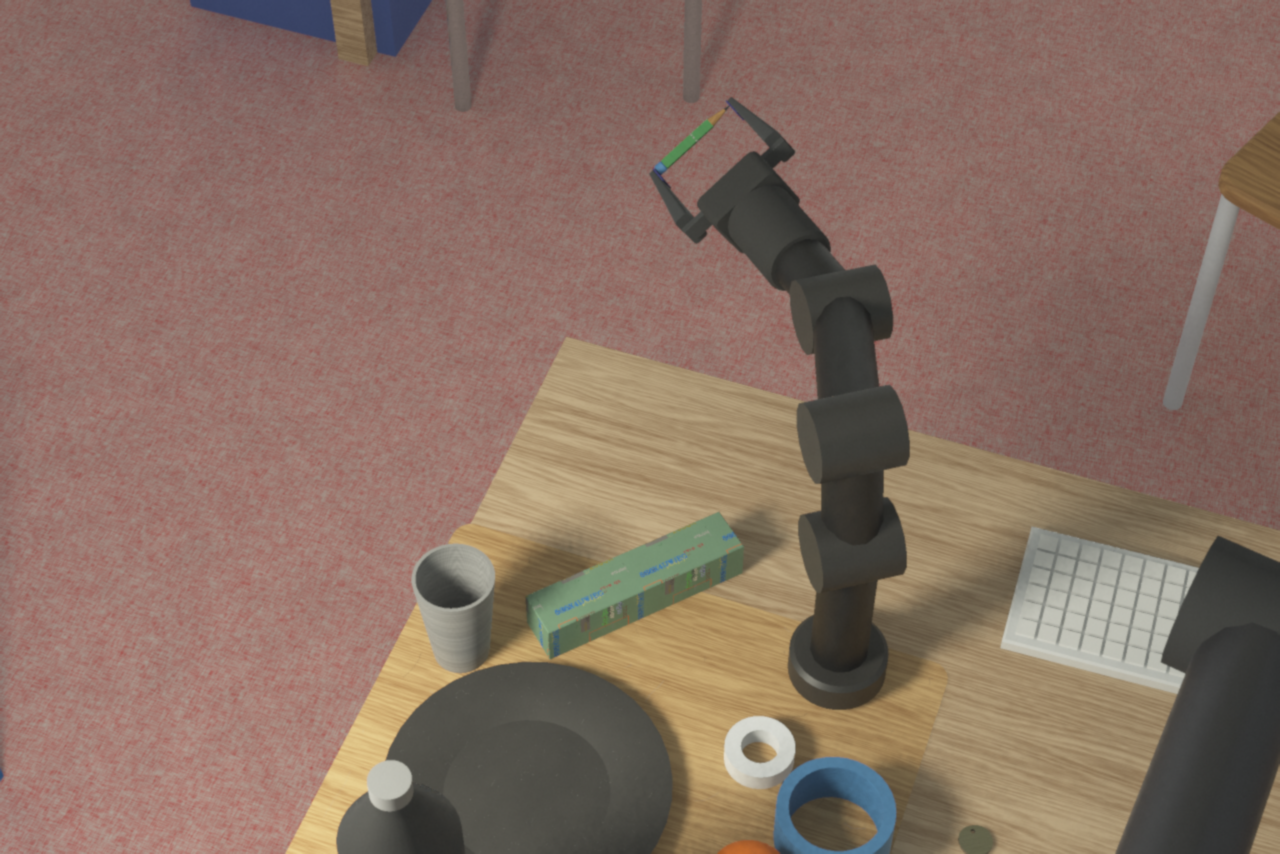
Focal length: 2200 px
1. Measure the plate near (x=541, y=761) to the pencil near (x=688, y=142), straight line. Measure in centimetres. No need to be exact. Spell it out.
Fifty-eight centimetres.
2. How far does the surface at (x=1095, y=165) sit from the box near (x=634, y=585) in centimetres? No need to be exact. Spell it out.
One hundred ninety-one centimetres.
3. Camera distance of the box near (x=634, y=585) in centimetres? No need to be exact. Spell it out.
One hundred ninety centimetres.
